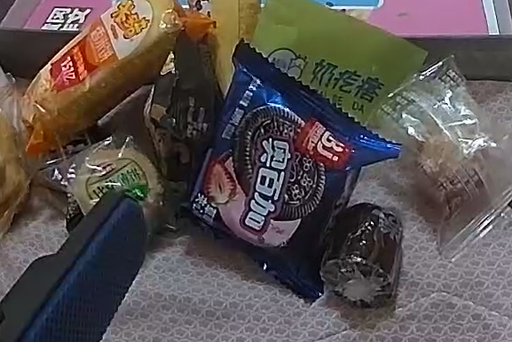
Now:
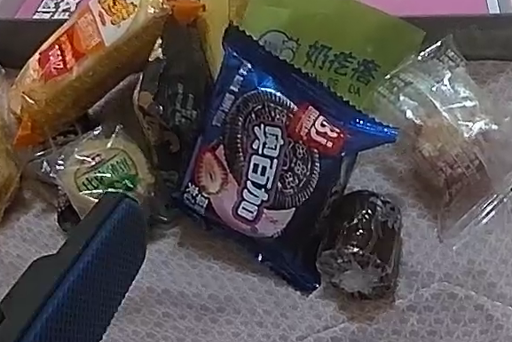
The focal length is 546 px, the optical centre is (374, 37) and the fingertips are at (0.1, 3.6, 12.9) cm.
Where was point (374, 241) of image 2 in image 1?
[376, 252]
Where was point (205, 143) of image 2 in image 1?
[214, 155]
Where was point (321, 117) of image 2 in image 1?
[327, 133]
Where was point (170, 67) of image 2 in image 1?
[182, 81]
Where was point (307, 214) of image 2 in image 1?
[312, 225]
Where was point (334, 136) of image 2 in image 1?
[340, 151]
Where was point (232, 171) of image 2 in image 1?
[241, 183]
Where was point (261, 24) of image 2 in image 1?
[270, 42]
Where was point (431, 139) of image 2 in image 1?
[433, 156]
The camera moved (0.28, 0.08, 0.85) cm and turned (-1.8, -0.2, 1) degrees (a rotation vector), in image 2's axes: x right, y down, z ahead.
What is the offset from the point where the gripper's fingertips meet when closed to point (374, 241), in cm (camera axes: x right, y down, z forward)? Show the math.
Same point in image 1: (376, 252)
Lens distortion: too large to triangulate
Depth by eye ≈ 17.0 cm
Right of the camera ≈ 0.0 cm
Down from the camera ≈ 6.7 cm
From the fingertips = (right, down, depth) − fingertips = (0.0, 6.7, 17.0) − (0.1, 3.6, 12.9) = (-0.1, 3.1, 4.1) cm
Would closing now pinch that exact spot? no
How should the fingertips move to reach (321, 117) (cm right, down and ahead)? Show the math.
Same point in image 1: (327, 133)
Lens distortion: small
Corrected for the turn = (327, 133) rotated by (1.8, 0.2, -1) degrees = (331, 116)
Disparity in x = 331 − 321 = 10 px
Pixels from centre = 331 − 374 = -43 px
Depth = (focal length × move right − pixels from centre × move ahead) / disparity = (546 × 0.28 − (-43) × 0.85) / 10 = (152.88 − (-36.55)) / 10 = 189.43 / 10 = 18.9 cm
Right of the camera = (x − centre x) × depth / focal length = (321 − 374) × 18.9 / 546 = -1.8 cm
Down from the camera = (y − centre y) × depth / focal length = (117 − 37) × 18.9 / 546 = 2.8 cm
From the fingertips = (right, down, depth) − fingertips = (-1.8, 2.8, 18.9) − (0.1, 3.6, 12.9) = (-1.9, -0.8, 6.0) cm
Would closing now pinch that exact spot? no
